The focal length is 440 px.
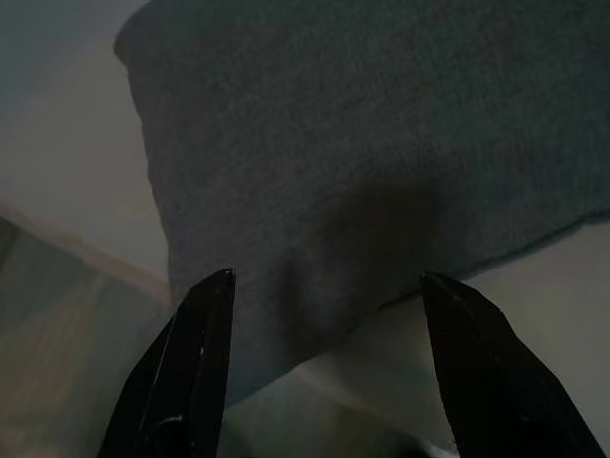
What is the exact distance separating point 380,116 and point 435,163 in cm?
2.8

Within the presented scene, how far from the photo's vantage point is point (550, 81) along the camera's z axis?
0.161 metres

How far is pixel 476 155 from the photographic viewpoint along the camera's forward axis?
0.165 metres

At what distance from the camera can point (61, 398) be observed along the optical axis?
34.13 inches

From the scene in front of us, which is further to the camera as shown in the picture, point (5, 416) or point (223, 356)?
point (5, 416)

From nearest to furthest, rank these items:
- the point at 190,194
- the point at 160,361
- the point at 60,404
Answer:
the point at 160,361, the point at 190,194, the point at 60,404

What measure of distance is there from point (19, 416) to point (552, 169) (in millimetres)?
1056

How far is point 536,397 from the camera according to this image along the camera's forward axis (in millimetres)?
75

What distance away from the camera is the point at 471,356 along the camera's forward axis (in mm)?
80

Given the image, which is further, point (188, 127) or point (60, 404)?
point (60, 404)

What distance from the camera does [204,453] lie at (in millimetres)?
76

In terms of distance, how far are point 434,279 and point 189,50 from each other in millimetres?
176

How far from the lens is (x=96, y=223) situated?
0.410 m

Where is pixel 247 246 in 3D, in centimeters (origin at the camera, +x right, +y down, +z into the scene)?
(-2.5, 0.8, 19.3)

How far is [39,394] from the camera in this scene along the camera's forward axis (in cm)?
87.3

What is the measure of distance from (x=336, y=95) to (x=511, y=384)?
135 millimetres

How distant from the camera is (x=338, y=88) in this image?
0.181m

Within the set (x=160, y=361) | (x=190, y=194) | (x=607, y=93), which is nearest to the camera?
(x=160, y=361)

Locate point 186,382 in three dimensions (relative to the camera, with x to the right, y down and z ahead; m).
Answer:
(-0.020, 0.026, 0.073)

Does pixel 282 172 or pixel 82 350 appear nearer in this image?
pixel 282 172

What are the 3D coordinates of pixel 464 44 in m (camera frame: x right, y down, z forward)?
(0.061, -0.071, 0.170)

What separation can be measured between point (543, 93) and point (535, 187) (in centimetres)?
3.4
